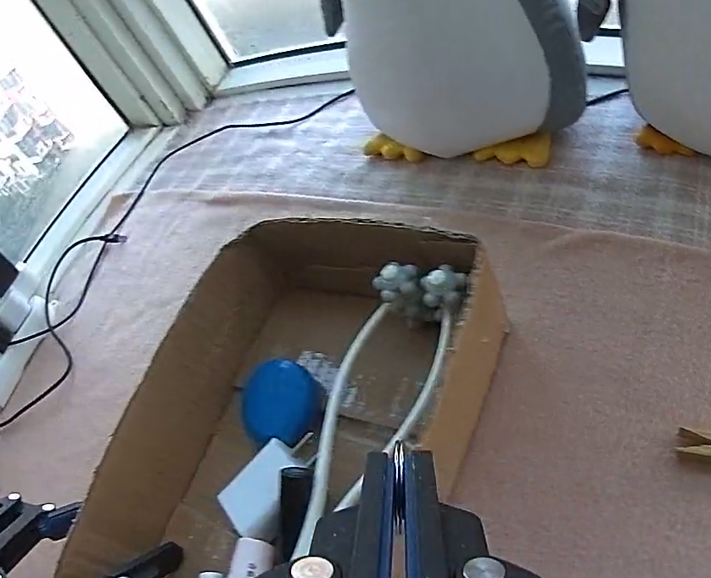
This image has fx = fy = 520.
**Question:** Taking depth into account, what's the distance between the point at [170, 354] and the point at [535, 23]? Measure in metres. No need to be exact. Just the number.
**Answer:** 0.30

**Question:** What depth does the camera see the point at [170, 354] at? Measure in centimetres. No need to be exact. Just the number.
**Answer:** 29

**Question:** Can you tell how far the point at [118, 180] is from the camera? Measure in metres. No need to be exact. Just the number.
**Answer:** 0.61

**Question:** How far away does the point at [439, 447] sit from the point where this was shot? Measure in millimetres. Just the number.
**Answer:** 204

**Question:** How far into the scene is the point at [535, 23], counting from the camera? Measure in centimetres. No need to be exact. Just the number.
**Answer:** 29

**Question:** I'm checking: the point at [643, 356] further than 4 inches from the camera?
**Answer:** yes

